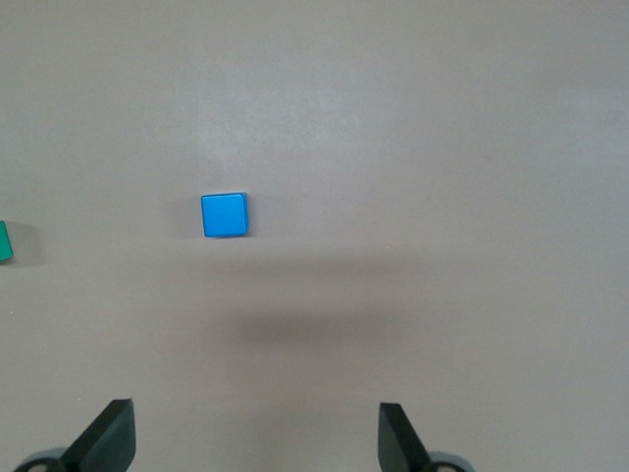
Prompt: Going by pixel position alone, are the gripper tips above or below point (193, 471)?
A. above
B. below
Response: A. above

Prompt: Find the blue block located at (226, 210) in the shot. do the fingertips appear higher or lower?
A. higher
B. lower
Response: B. lower

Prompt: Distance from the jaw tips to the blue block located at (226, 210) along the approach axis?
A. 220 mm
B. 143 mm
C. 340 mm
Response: C. 340 mm

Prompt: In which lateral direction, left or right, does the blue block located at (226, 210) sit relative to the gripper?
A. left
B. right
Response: A. left

